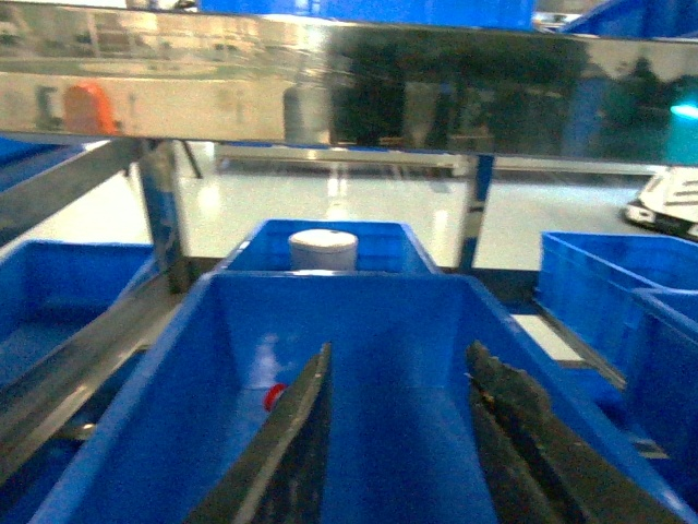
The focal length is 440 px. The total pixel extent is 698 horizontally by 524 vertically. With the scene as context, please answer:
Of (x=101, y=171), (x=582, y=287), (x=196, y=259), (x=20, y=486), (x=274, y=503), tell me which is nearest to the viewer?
(x=274, y=503)

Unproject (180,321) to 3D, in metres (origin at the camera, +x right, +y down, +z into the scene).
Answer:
(-0.177, 0.050, 0.437)

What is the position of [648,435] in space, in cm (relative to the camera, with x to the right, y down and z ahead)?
(38.0, 21.5, 57.0)

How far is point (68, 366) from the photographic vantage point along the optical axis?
61.0 centimetres

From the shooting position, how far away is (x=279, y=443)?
0.069 metres

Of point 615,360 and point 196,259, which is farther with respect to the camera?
point 196,259

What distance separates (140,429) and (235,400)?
270mm

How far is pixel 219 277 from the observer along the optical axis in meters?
0.558

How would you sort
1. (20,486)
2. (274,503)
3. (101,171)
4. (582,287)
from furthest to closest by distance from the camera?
(582,287) > (101,171) > (20,486) > (274,503)

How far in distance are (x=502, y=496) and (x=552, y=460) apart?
0.017 meters

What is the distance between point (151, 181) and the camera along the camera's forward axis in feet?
2.901

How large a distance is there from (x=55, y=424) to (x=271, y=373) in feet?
0.885

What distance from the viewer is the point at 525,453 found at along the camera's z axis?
7.1cm

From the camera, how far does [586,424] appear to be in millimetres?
316

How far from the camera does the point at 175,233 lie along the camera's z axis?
938 mm

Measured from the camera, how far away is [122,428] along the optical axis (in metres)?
0.293

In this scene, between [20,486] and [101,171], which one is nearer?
[20,486]

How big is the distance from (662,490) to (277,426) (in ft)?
0.949

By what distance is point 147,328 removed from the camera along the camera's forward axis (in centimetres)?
82.6

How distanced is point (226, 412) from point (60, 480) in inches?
12.43

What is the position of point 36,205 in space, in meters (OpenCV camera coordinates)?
(-0.421, -0.086, 0.570)

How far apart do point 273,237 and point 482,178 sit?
471mm

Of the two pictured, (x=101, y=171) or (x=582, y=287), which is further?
(x=582, y=287)
